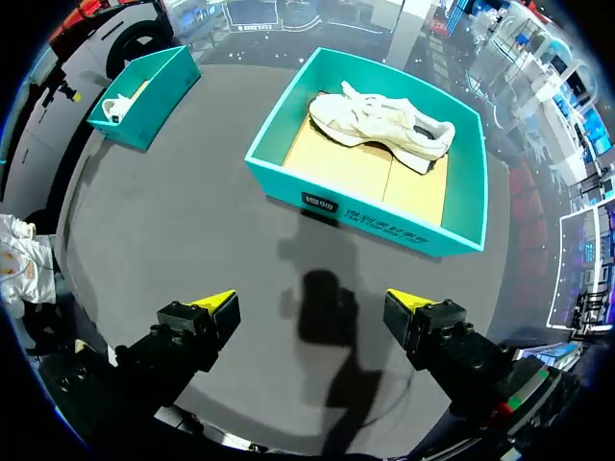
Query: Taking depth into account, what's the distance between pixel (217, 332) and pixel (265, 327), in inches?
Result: 11.5 inches
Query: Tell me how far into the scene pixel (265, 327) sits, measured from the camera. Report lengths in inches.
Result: 13.1 inches
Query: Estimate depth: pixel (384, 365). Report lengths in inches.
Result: 12.4 inches
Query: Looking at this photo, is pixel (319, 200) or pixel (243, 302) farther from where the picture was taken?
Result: pixel (243, 302)
